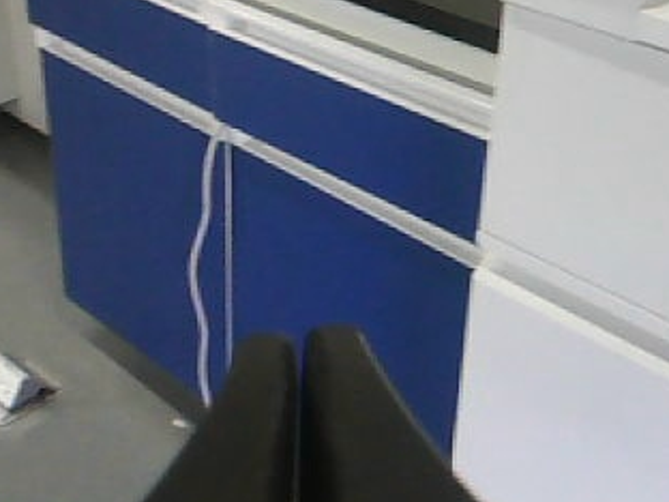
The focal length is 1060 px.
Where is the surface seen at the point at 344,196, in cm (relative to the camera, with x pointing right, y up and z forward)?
(1.0, 5.7, 109.9)

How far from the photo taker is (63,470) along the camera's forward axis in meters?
1.472

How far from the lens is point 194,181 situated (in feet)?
4.229

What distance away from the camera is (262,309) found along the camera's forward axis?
51.14 inches

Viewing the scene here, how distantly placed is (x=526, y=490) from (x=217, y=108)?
0.540 m

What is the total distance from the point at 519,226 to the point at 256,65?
1.383 ft

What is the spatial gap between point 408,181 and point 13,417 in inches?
32.13

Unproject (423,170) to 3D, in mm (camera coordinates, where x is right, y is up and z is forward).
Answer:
(85, 76, 1001)

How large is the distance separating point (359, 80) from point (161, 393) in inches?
30.28

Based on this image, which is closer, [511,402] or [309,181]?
[511,402]

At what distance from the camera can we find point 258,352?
0.110 m

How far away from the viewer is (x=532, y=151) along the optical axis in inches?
29.70

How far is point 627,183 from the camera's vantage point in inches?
27.97

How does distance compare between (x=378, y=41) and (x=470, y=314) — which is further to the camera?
(x=378, y=41)

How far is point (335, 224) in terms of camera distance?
1.130 metres

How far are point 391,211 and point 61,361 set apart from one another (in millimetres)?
802

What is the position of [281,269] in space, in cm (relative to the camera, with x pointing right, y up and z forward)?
(-6.1, -2.1, 123.3)

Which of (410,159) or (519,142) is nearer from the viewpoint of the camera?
(519,142)

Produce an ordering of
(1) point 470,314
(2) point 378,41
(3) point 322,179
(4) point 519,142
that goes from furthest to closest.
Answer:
(3) point 322,179, (2) point 378,41, (1) point 470,314, (4) point 519,142

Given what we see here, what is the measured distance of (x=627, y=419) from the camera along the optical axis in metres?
0.797

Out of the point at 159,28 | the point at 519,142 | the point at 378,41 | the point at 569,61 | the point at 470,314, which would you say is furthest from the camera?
the point at 159,28

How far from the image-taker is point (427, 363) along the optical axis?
1.114m

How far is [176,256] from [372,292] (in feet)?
1.184
